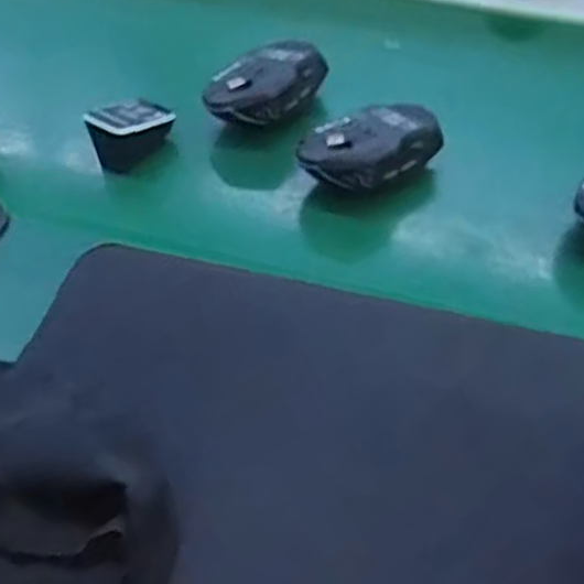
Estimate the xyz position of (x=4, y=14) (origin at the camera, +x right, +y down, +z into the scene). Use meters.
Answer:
(-0.370, -0.356, 1.008)

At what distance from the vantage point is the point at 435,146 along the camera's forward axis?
58.9cm

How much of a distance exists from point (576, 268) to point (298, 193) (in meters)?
0.225

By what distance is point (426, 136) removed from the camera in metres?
0.579

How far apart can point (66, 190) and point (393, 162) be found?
70.3 cm

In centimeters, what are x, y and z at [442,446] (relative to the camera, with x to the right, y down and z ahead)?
(9.2, 9.5, 44.9)

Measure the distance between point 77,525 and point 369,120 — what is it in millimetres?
376

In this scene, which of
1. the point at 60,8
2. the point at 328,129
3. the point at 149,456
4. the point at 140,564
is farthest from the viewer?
the point at 60,8

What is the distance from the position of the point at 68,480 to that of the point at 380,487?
0.181 meters

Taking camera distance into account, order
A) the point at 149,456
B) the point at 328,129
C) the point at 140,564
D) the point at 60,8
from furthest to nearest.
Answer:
the point at 60,8 → the point at 328,129 → the point at 149,456 → the point at 140,564

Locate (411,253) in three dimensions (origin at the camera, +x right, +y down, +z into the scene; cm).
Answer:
(9.9, -3.0, 61.8)

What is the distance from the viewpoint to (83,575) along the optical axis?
0.388m

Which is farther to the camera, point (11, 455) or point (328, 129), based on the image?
point (328, 129)

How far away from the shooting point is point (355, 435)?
1.512 feet

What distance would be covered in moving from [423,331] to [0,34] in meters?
0.796

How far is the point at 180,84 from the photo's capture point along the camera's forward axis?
1.016 m

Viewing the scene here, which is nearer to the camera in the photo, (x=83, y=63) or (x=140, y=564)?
(x=140, y=564)

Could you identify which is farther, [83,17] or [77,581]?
[83,17]

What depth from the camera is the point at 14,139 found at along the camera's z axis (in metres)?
1.094

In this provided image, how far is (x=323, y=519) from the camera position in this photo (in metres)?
0.435

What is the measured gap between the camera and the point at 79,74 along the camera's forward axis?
1.043 meters

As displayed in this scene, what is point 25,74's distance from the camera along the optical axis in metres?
1.053

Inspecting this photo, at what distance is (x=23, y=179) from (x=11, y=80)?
139 mm
